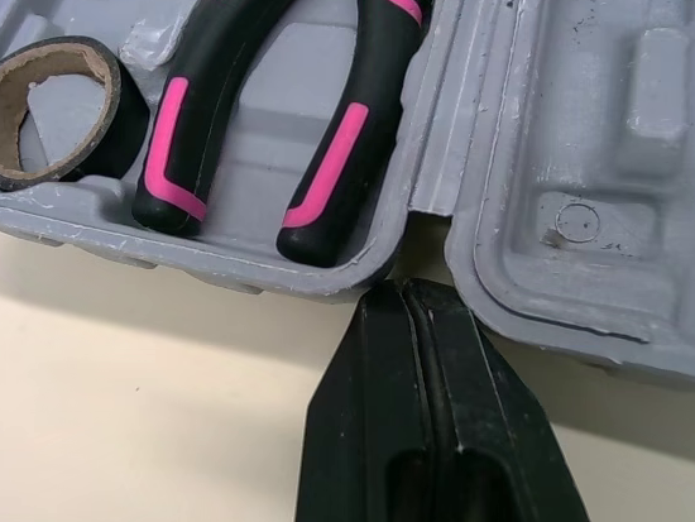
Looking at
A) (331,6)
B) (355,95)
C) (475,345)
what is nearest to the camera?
(475,345)

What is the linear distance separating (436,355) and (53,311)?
10.3cm

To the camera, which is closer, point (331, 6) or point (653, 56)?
point (653, 56)

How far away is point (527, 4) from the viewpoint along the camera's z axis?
86mm

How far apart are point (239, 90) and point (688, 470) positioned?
115 mm

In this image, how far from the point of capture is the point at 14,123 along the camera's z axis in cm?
12.2

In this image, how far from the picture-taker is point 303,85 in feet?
0.369

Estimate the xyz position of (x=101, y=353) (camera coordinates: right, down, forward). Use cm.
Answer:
(-5.8, 2.2, 11.8)

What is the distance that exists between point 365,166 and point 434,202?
1.9 cm

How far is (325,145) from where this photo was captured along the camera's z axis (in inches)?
3.66

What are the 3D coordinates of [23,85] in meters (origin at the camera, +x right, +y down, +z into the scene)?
(-0.080, -0.043, 0.122)

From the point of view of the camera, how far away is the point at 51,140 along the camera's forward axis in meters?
0.117

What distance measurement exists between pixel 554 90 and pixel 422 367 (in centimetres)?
6.2

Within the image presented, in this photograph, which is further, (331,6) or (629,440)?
(331,6)

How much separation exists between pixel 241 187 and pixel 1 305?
0.249 feet

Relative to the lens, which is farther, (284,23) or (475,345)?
(284,23)

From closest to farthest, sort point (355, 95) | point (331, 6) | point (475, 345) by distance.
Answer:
point (475, 345), point (355, 95), point (331, 6)

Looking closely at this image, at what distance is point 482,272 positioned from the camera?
7.2 cm

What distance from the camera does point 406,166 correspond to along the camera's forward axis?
0.082 m

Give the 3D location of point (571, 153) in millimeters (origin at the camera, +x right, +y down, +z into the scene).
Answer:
(42, -20, 91)

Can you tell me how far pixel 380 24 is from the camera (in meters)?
0.097

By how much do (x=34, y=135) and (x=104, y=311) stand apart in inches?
1.83

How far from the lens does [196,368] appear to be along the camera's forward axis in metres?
0.110
